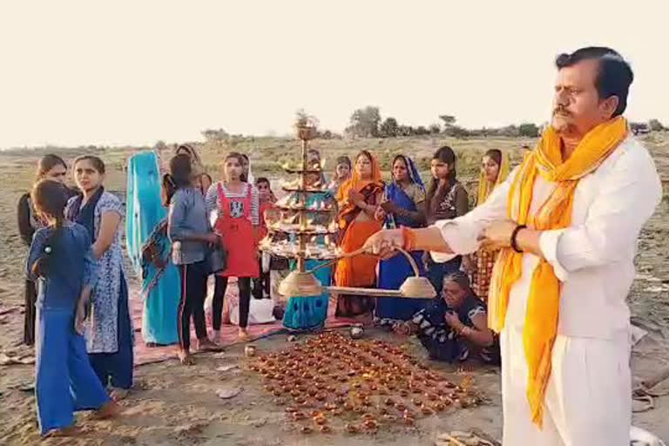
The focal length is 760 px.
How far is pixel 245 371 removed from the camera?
566 centimetres

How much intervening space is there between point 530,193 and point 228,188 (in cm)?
393

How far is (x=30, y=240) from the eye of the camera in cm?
578

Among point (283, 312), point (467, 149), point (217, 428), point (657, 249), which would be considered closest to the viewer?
point (217, 428)

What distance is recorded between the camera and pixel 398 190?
6.98 meters

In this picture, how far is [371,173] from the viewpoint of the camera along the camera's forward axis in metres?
7.15

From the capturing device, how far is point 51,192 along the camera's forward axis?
13.9 feet

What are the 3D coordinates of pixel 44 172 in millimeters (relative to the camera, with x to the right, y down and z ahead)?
(-1990, -350, 5242)

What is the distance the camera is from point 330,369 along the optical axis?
5684 millimetres

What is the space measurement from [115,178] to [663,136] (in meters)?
17.2

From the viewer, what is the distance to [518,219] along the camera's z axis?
2623 millimetres

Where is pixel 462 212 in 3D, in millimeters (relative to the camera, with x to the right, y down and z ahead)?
(1120, -87, 6652)

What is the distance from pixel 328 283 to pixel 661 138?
2021cm

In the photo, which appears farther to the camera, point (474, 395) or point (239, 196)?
point (239, 196)

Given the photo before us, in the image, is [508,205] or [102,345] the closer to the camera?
[508,205]

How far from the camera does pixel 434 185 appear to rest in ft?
22.2

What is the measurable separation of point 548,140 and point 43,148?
3329cm

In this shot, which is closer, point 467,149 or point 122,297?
point 122,297

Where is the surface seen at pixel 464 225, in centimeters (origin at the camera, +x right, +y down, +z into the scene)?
(48, 1, 280)

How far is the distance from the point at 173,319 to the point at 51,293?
2.05 m

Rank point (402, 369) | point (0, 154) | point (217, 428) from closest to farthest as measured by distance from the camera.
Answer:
point (217, 428)
point (402, 369)
point (0, 154)

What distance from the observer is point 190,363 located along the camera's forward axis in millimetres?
5766

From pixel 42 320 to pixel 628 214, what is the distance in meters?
3.26
